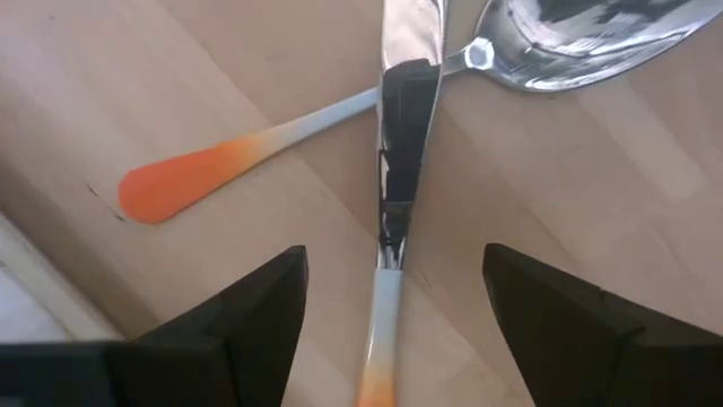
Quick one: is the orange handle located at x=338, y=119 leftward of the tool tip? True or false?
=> true
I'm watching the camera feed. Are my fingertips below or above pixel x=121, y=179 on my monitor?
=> below
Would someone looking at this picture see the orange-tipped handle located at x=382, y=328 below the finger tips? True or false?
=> true
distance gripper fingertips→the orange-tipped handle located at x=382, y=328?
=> 4 centimetres
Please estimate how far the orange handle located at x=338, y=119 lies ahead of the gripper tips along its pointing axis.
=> 3 centimetres
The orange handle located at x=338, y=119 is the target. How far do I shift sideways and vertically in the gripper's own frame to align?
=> left: 2 centimetres / up: 4 centimetres
